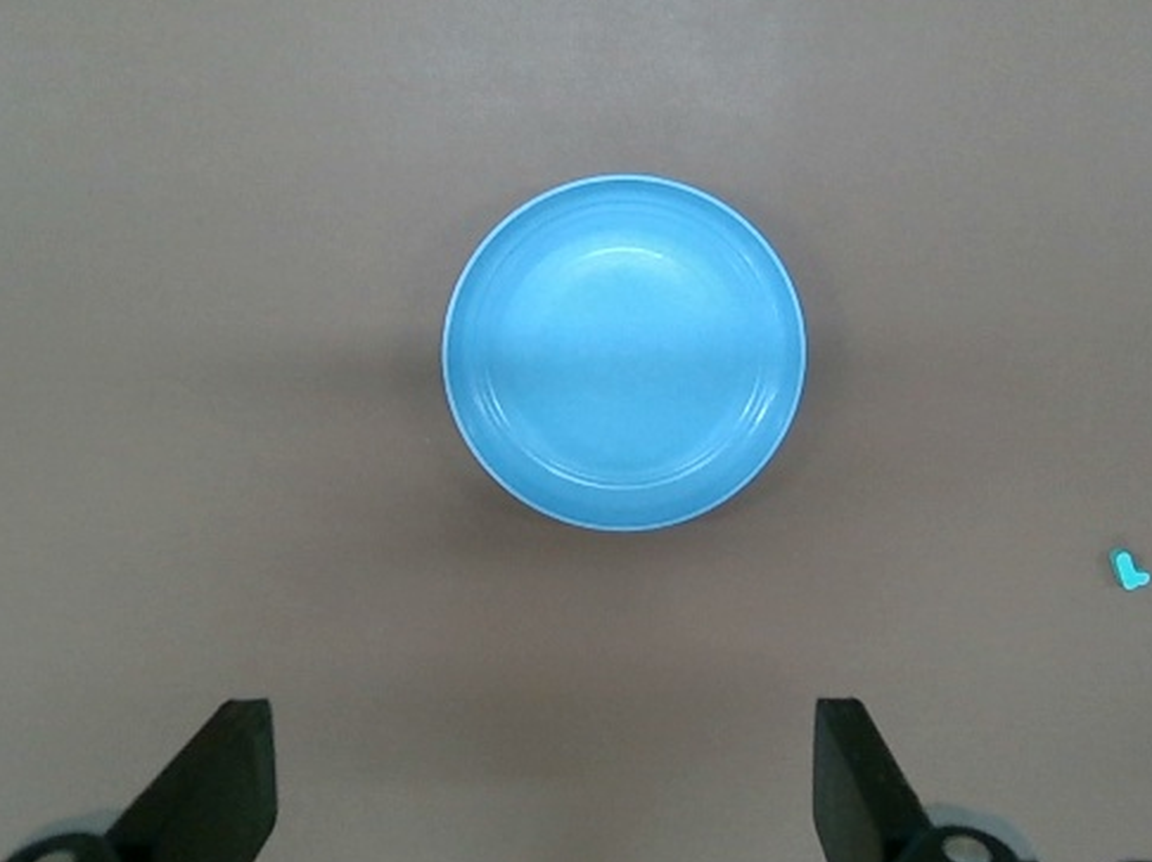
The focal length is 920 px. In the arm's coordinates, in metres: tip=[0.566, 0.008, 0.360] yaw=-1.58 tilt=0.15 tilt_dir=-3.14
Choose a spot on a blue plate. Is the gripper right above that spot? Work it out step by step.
Blue plate: at (626, 349)
Spot straight below the gripper: (585, 334)
Gap right in the image ≈ 0.024 m
Gap up in the image ≈ -0.009 m
Image right, in the arm's axes = (cos(yaw), sin(yaw)) = (cos(-1.58), sin(-1.58)) = (-0.009, -1.000)
Image up, in the arm's axes = (-sin(yaw), cos(yaw)) = (1.000, -0.009)
Move = gap right × image right + gap up × image up = 0.024 × (-0.009, -1.000) + (-0.009) × (1.000, -0.009) = (-0.009, -0.024) m
New position = tip + move = (0.566, 0.008) + (-0.009, -0.024) = (0.557, -0.016) m
Length of the move = √((-0.009)² + (-0.024)²) = 0.026 m
Lined up (within 0.02 m)? 0.026 ≥ 0.02, so no
